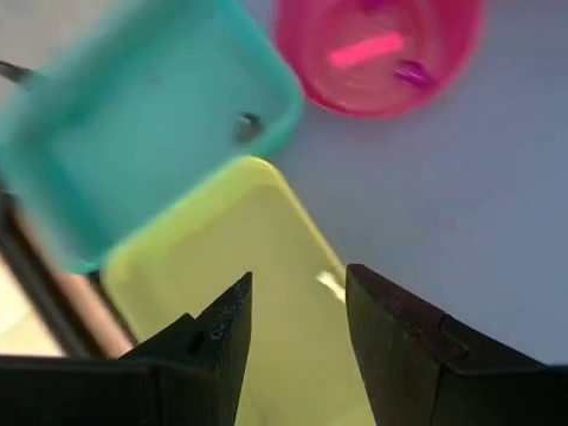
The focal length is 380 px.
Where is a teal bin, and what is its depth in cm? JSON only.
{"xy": [123, 123], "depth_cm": 30.6}
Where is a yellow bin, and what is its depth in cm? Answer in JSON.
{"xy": [239, 228], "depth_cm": 28.5}
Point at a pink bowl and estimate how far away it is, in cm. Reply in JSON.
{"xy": [375, 52], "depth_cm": 26.3}
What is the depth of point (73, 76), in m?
0.26
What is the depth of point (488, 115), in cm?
25.0
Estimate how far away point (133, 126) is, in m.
0.30
